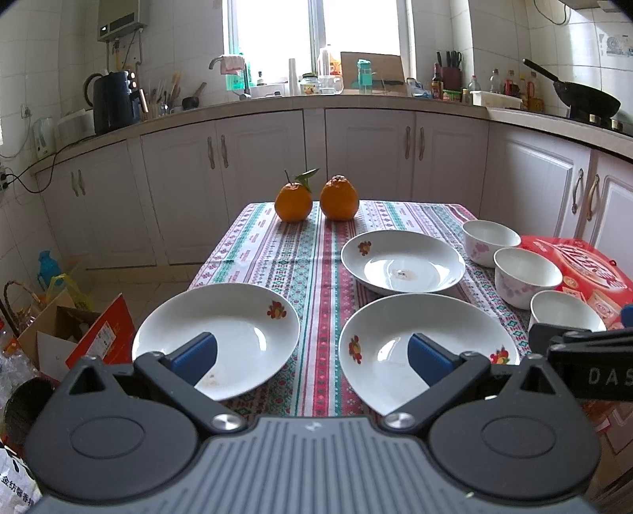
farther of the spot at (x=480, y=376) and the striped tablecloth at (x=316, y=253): the striped tablecloth at (x=316, y=253)
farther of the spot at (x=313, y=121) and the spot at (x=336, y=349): the spot at (x=313, y=121)
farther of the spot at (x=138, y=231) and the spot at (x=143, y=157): the spot at (x=138, y=231)
